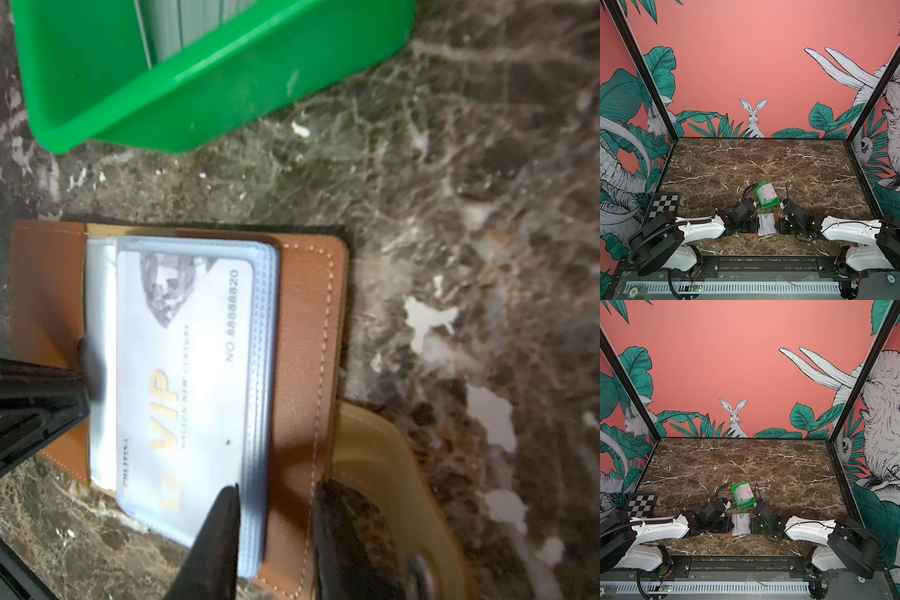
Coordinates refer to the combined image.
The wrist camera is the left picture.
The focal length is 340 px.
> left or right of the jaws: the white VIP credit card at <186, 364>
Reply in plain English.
Relative to my fingers, the white VIP credit card at <186, 364> is on my left.
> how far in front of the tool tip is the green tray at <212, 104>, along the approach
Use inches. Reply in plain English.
Counting only the direction the gripper points, the green tray at <212, 104> is ahead of the jaw tips by 1.3 inches.
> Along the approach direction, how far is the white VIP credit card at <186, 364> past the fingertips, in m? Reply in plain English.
In the gripper's forward direction, the gap from the tips to the white VIP credit card at <186, 364> measures 0.027 metres.
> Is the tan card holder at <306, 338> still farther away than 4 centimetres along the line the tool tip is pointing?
Nope.
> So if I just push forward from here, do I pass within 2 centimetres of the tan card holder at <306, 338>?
Nope.
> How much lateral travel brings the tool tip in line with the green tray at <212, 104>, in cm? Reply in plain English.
To be in line with the green tray at <212, 104>, the fingertips should slide 1.3 centimetres left.
